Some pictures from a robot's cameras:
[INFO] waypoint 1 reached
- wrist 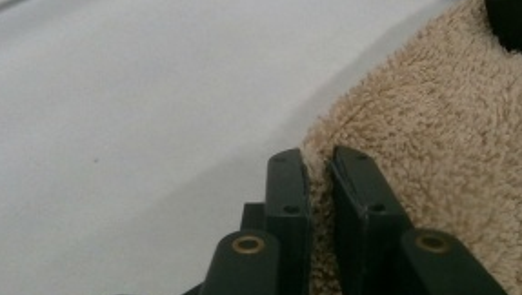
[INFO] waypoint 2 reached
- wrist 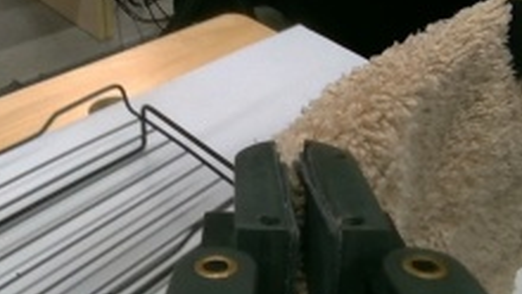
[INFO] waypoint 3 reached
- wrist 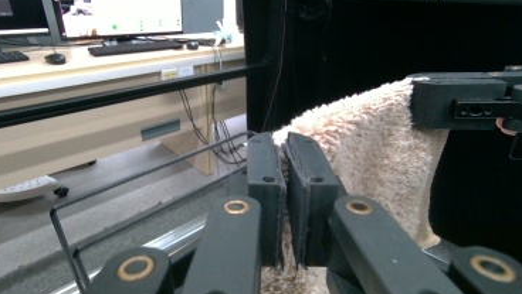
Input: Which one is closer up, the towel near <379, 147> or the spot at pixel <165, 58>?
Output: The towel near <379, 147>
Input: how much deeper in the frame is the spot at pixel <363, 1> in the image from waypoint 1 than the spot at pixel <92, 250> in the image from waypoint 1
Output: 5.0 centimeters
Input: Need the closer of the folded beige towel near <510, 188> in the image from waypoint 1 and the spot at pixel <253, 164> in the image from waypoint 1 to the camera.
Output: The folded beige towel near <510, 188> in the image from waypoint 1
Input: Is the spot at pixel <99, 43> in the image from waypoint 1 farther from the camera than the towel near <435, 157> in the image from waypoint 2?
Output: No
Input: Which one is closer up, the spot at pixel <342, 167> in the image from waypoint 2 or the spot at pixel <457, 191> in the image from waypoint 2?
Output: The spot at pixel <342, 167> in the image from waypoint 2
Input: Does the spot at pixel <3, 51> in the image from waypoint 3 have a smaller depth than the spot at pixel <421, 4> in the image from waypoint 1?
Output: No
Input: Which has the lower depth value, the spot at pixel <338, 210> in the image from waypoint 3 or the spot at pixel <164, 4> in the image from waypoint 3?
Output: The spot at pixel <338, 210> in the image from waypoint 3
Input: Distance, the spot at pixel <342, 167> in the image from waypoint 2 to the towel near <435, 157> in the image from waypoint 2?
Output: 7.5 centimeters
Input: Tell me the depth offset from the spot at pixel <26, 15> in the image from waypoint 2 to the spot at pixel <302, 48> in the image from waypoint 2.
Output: -119.9 centimeters
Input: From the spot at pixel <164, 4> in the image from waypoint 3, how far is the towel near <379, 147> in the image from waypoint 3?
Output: 172.3 centimeters
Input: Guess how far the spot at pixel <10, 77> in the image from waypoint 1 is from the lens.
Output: 12.3 centimeters
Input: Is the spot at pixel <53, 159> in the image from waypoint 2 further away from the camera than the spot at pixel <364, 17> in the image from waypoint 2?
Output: No
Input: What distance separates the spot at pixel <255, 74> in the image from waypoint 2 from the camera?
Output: 52.6 centimeters
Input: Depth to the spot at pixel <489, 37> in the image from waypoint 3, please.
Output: 96.4 centimeters
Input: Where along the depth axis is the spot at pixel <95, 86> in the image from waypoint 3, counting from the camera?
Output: 119.0 centimeters
